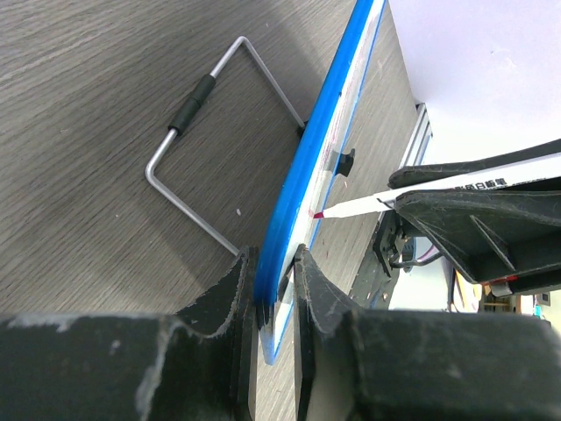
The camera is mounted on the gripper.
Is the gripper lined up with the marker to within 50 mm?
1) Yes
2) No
2
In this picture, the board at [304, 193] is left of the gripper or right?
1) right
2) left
1
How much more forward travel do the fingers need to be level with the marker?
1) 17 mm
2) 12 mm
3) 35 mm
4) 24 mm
3
